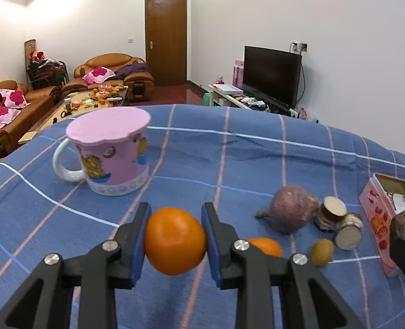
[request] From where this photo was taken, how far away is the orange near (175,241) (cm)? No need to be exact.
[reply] 9 cm
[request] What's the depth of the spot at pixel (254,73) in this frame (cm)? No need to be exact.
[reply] 176 cm
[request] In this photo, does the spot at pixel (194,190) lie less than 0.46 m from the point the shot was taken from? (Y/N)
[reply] Y
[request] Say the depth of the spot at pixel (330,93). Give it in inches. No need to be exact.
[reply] 46 in
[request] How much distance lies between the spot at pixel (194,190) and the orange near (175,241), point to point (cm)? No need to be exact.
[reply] 15 cm
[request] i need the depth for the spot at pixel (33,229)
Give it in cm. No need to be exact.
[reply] 15 cm
